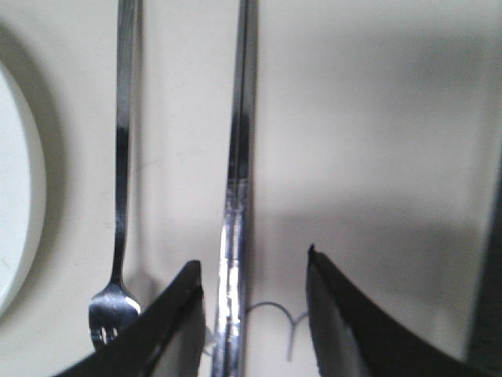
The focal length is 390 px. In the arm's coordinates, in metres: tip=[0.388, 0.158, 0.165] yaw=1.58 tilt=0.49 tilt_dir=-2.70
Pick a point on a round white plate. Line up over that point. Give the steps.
Round white plate: at (14, 190)
Spot straight below the gripper: (281, 264)
Offset right in the picture ≈ -0.125 m
Offset up in the picture ≈ 0.035 m
Picture right, in the arm's axes = (cos(yaw), sin(yaw)) = (cos(1.58), sin(1.58)) = (-0.009, 1.000)
Picture up, in the arm's axes = (-sin(yaw), cos(yaw)) = (-1.000, -0.009)
Move = offset right · picture right + offset up · picture up = -0.125 · (-0.009, 1.000) + 0.035 · (-1.000, -0.009) = (-0.034, -0.125) m
Target = tip + move = (0.388, 0.158) + (-0.034, -0.125) = (0.354, 0.033) m
Distance to move = √((-0.034)² + (-0.125)²) = 0.130 m
Already lined up (within 0.02 m)? 0.130 ≥ 0.02, so no
